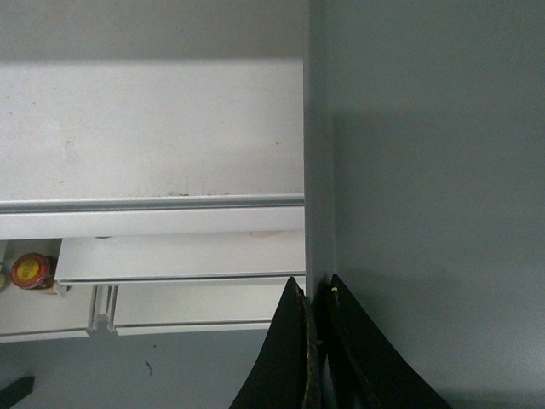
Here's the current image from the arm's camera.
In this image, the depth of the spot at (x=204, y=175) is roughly 25 centimetres.
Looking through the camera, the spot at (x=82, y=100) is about 28 centimetres away.
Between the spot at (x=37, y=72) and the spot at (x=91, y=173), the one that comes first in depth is the spot at (x=91, y=173).
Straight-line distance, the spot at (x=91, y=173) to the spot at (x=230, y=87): 13 centimetres.
